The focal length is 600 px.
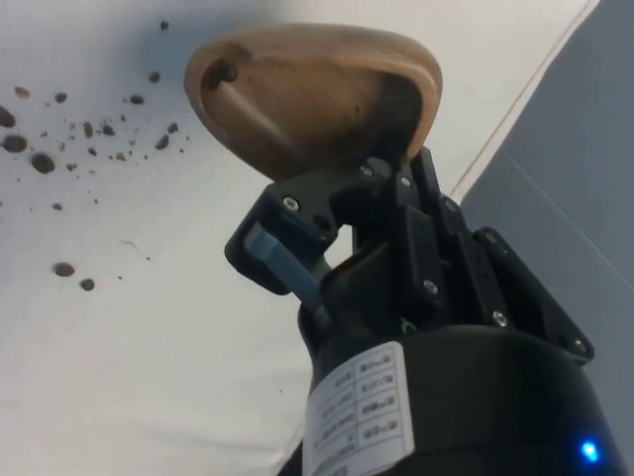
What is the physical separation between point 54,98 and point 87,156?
0.120ft

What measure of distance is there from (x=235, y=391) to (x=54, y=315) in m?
0.256

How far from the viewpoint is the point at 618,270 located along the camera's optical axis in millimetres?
1085

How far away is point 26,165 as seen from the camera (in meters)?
0.270

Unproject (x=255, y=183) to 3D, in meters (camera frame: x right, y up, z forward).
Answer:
(-0.038, 0.039, 0.357)

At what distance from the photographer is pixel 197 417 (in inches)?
23.21

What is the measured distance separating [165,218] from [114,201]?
0.118ft

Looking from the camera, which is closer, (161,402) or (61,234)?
(61,234)

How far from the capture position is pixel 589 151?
1.068 metres

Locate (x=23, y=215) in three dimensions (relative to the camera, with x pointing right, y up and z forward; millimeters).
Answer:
(-142, 16, 291)

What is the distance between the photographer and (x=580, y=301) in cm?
116.1

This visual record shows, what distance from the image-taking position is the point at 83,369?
0.423 m

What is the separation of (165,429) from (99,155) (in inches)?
14.23

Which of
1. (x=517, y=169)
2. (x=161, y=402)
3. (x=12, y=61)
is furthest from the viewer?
(x=517, y=169)

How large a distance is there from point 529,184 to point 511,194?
4.7 cm

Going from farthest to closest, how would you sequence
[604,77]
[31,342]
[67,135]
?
1. [604,77]
2. [31,342]
3. [67,135]

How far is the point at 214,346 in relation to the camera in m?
0.493

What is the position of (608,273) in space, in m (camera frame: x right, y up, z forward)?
(0.524, -0.044, 1.100)

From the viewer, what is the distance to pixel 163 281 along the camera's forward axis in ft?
1.274

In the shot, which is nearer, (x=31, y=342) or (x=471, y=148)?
(x=31, y=342)

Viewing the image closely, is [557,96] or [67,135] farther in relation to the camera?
[557,96]

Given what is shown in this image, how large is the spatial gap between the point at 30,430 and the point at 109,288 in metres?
0.166

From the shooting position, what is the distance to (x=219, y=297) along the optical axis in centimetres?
43.7
